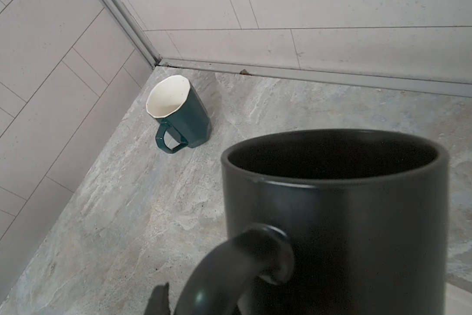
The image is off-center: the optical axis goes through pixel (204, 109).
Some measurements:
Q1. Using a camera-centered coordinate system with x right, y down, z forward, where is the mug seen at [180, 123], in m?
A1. -0.021, -0.018, 0.478

